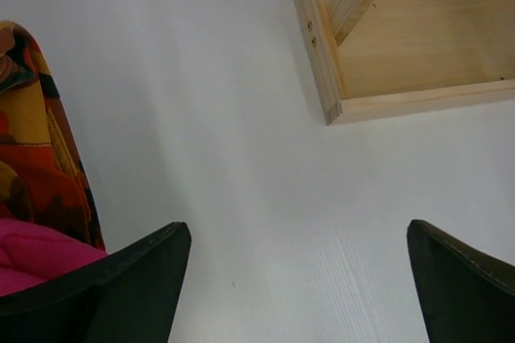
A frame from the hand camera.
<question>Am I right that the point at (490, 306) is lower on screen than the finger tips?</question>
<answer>Yes.</answer>
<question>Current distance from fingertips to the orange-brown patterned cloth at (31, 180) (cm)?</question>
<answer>21.6 centimeters.</answer>
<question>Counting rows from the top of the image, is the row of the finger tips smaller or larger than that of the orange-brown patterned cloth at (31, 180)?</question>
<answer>Larger.</answer>
